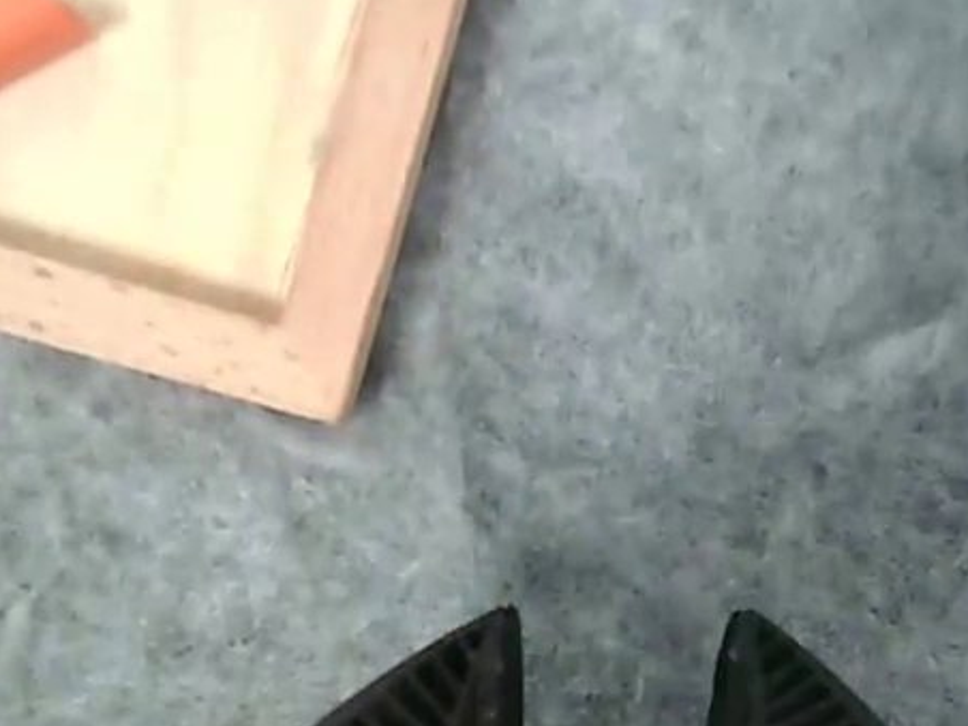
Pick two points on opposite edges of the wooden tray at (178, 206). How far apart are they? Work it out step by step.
Physical size ≈ 4.8 cm
Edges: (2, 91), (407, 202)
Size in pixels = √((407 - 2)² + (202 - 91)²) = 420 px
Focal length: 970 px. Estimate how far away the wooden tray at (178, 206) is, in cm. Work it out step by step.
Depth = focal length · physical size / size in pixels = 970 · 4.8 / 420 = 11.1 cm
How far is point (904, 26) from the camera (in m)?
0.125
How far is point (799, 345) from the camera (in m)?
0.126
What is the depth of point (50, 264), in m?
0.104
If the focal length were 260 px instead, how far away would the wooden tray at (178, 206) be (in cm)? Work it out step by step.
Depth = focal length · physical size / size in pixels = 260 · 4.8 / 420 = 3.0 cm
